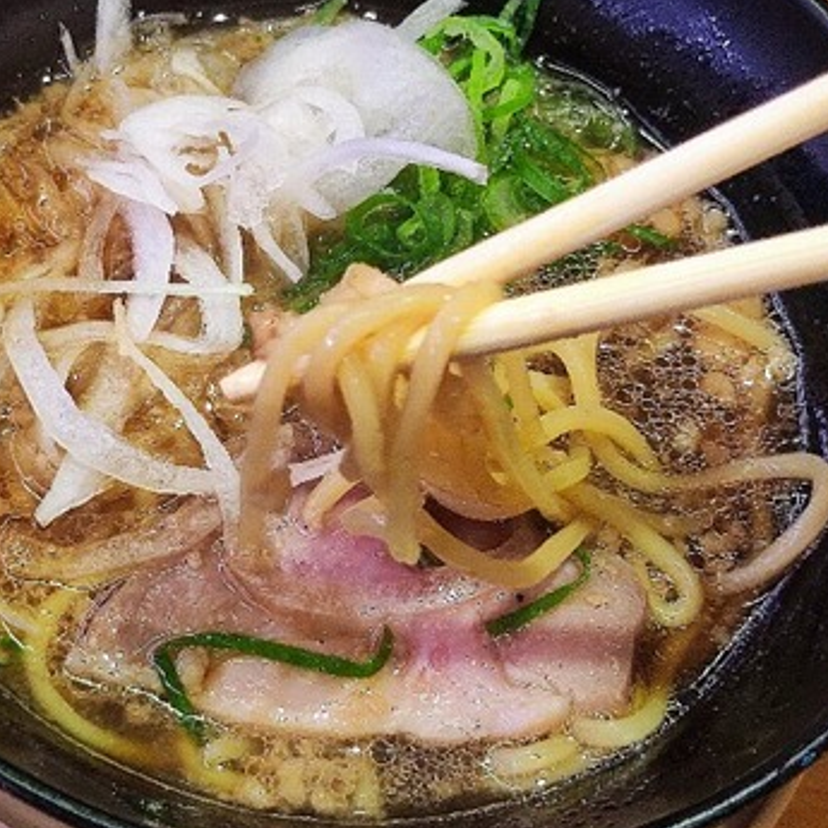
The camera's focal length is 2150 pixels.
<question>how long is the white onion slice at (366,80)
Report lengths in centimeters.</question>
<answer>3.1 cm.</answer>
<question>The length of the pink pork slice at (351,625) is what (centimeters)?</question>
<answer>6.8 cm.</answer>
